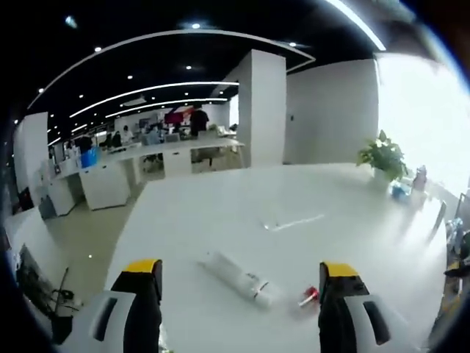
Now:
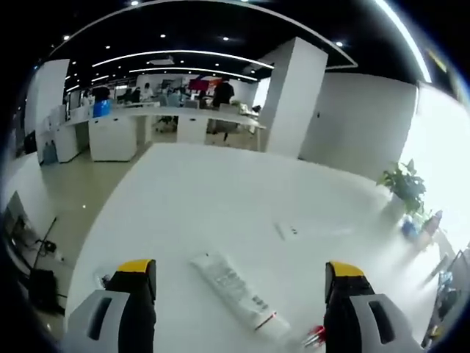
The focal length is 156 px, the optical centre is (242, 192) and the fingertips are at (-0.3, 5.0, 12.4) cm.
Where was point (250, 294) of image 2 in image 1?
[245, 271]
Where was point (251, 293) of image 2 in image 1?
[245, 270]
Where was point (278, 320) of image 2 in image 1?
[272, 286]
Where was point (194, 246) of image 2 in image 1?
[197, 250]
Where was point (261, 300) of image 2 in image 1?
[254, 275]
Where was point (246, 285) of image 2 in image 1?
[241, 266]
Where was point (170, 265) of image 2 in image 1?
[181, 267]
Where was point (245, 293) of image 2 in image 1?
[240, 271]
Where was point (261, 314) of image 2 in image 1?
[256, 284]
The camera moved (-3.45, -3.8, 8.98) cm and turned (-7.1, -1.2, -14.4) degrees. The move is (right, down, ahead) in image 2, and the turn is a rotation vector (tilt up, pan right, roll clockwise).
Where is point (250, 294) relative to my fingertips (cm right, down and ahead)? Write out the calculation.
Match in image 1: (245, 271)
Lens distortion: too large to triangulate
Estimated depth ≈ 21.3 cm
Right of the camera ≈ 1.4 cm
Down from the camera ≈ 16.4 cm
Offset = (right, down, depth) − fingertips = (1.4, 16.4, 21.3) − (-0.3, 5.0, 12.4) = (1.7, 11.4, 8.9) cm
Would closing now pinch that exact spot? no
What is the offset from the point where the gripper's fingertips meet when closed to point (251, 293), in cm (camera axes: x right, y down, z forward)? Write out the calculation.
Match in image 1: (245, 270)
Lens distortion: too large to triangulate
Estimated depth ≈ 21.5 cm
Right of the camera ≈ 1.5 cm
Down from the camera ≈ 16.2 cm
Offset = (right, down, depth) − fingertips = (1.5, 16.2, 21.5) − (-0.3, 5.0, 12.4) = (1.8, 11.2, 9.1) cm
Would closing now pinch that exact spot? no
